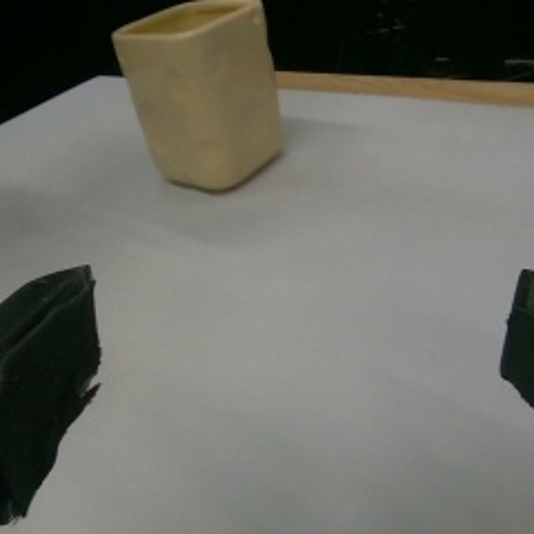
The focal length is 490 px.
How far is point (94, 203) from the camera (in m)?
0.377
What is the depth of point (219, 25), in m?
0.286
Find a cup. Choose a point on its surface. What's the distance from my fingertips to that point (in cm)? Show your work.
Where the fingertips would meet: at (288, 294), depth ≈ 11.2 cm
Cup: at (194, 54), depth ≈ 28.4 cm
Forward = object depth - fingertip depth = 28.4 - 11.2 = 17.2 cm
Right of the fingertips ≈ -4.2 cm
Down from the fingertips ≈ -13.1 cm
Straight-line distance = sqrt(forward^2 + right^2 + down^2) = sqrt(17.2^2 + (-4.2)^2 + (-13.1)^2) = 22.0 cm
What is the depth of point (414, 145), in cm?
35.1
